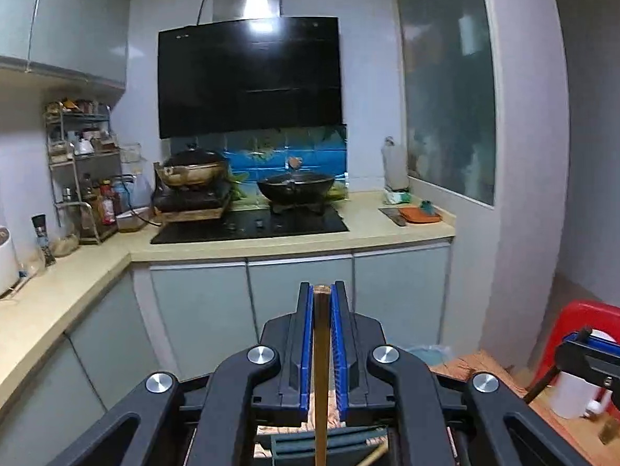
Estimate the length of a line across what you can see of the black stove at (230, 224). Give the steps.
Real size ≈ 75.2 cm
Endpoints: (159, 230), (342, 217)
Size in pixels = sqrt((342 - 159)^2 + (230 - 217)^2) = 183 px
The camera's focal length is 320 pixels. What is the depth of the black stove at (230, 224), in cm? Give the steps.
Depth = focal length * real size / size in pixels = 320 * 75.2 / 183 = 131.5 cm
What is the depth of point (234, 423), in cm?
5.7
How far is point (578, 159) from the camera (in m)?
1.643
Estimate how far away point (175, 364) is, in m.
1.142
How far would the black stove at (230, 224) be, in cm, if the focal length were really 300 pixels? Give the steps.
Depth = focal length * real size / size in pixels = 300 * 75.2 / 183 = 123.3 cm
